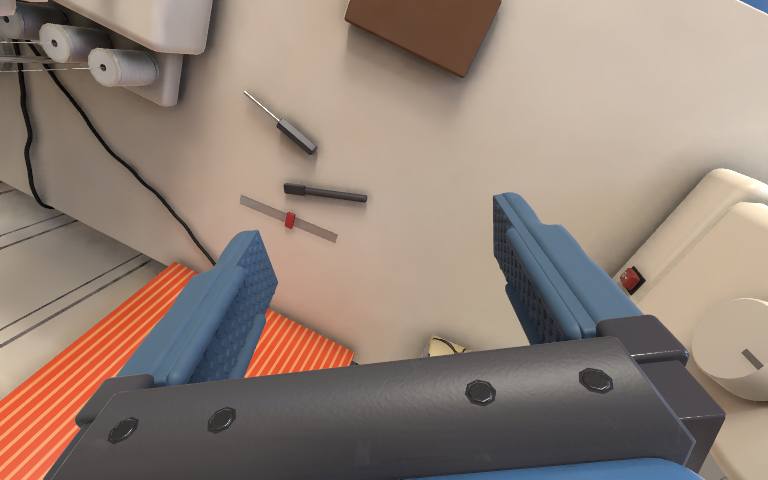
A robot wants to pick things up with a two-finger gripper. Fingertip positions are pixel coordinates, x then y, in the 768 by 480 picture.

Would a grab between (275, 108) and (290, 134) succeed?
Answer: No

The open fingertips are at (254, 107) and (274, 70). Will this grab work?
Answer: No

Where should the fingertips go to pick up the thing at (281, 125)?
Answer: [[276, 132], [289, 110]]

